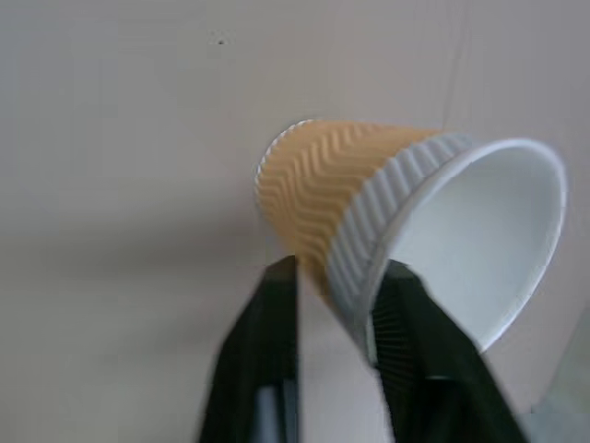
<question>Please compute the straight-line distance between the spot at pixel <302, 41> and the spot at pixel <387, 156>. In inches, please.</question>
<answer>roughly 3.3 inches</answer>
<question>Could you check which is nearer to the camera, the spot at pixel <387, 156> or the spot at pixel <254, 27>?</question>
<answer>the spot at pixel <387, 156></answer>
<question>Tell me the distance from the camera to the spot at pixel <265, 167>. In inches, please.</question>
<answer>roughly 5.6 inches</answer>
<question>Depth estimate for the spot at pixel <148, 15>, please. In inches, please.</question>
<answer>roughly 4.3 inches</answer>
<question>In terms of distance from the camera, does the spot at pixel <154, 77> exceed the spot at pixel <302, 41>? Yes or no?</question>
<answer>no</answer>
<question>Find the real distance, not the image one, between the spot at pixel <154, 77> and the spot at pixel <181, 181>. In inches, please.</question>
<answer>roughly 1.5 inches</answer>
